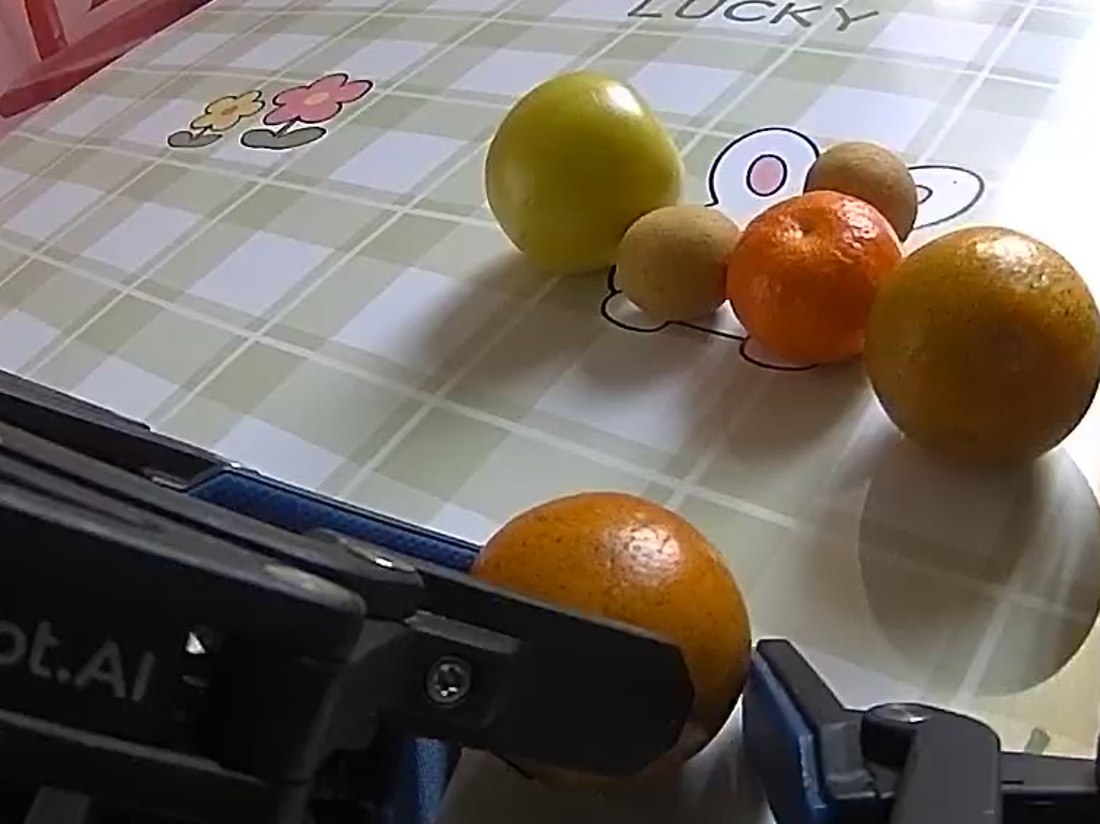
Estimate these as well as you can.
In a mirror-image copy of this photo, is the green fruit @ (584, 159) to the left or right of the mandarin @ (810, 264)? right
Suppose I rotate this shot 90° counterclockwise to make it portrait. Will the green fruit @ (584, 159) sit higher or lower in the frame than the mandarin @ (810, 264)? lower
